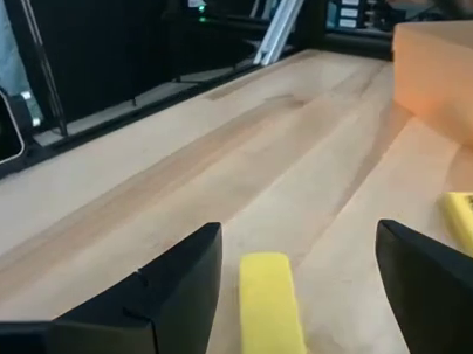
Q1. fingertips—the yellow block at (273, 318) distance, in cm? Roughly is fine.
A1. 4 centimeters

